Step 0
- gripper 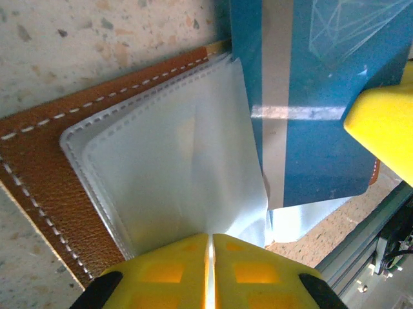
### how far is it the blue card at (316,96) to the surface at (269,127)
0.018 m

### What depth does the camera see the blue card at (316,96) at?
0.082 m

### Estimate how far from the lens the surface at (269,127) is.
0.087 m

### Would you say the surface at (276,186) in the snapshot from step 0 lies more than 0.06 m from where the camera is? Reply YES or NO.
YES

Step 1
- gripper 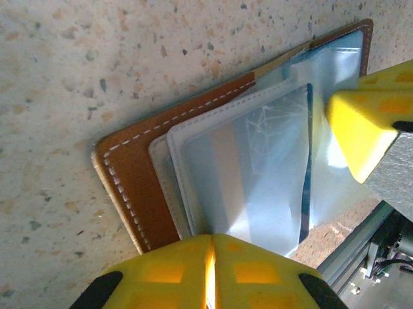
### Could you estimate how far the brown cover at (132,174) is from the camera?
0.069 m

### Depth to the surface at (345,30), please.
0.125 m

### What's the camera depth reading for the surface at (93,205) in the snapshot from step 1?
0.068 m

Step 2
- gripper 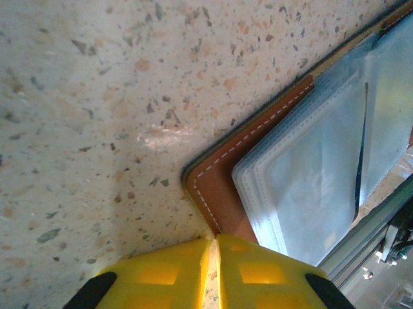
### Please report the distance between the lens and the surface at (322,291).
0.055 m

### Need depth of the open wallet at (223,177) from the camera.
0.076 m

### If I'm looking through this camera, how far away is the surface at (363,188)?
0.131 m

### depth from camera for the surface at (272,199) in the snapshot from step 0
0.103 m

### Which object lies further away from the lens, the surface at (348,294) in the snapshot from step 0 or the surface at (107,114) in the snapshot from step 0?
the surface at (348,294) in the snapshot from step 0

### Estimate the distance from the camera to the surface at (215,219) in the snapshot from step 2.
0.081 m

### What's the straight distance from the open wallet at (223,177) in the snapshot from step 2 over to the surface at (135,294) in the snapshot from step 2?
0.038 m

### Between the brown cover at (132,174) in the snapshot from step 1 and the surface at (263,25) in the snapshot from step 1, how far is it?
0.070 m

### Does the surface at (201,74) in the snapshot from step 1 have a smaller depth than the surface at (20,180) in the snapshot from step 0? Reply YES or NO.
NO

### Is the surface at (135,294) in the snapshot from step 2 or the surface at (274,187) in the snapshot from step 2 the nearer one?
the surface at (135,294) in the snapshot from step 2

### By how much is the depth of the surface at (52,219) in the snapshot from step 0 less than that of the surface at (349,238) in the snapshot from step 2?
0.170 m

